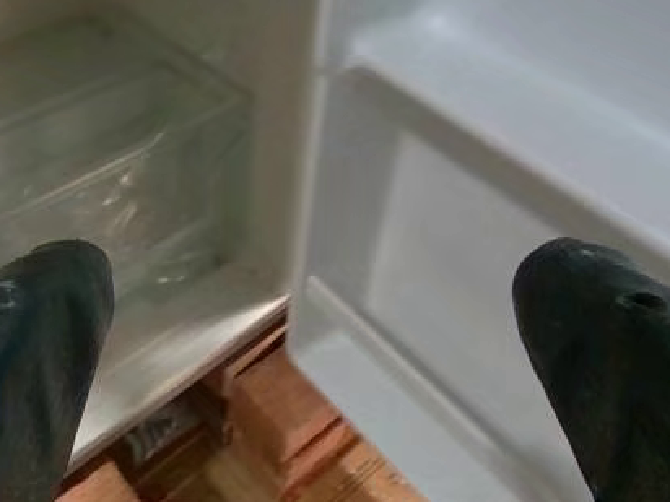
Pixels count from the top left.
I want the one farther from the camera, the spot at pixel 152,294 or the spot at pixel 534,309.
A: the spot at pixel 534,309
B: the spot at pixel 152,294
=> B
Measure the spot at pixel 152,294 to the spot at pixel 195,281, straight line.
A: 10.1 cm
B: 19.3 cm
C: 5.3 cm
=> C
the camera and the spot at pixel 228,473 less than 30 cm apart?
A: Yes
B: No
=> B
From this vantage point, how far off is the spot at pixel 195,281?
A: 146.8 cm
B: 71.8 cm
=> B
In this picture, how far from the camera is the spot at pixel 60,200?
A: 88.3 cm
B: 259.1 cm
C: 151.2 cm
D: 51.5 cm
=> D
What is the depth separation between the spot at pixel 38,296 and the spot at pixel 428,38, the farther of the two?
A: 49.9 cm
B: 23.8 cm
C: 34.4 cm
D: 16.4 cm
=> C
